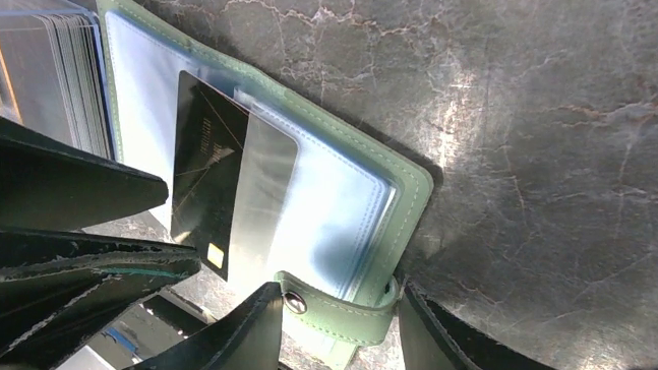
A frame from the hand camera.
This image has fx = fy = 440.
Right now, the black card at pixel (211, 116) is 7.9 cm from the gripper tips.
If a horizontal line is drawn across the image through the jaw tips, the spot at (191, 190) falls above it.
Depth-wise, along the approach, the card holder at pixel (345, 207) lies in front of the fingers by 1.8 cm.
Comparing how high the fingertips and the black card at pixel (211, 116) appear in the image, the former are lower.
